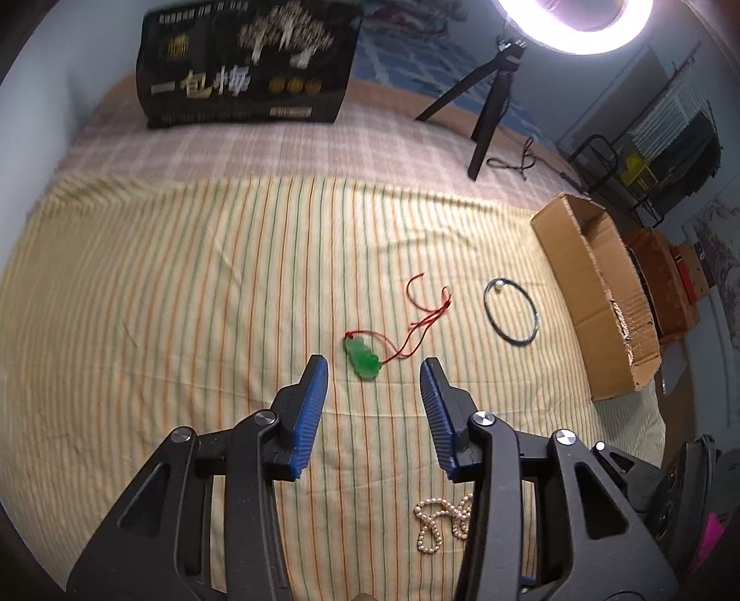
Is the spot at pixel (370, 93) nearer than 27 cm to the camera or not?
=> no
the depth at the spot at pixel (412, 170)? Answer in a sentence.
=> The spot at pixel (412, 170) has a depth from the camera of 29.4 cm.
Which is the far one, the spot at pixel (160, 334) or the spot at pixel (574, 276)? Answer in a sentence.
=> In terms of distance to the camera, between the spot at pixel (160, 334) and the spot at pixel (574, 276) the larger belongs to the spot at pixel (574, 276).
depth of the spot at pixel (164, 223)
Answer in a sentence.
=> From where the picture was taken, the spot at pixel (164, 223) is about 17.5 cm away.
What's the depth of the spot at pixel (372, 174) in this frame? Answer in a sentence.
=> The distance from the camera to the spot at pixel (372, 174) is 27.0 cm.
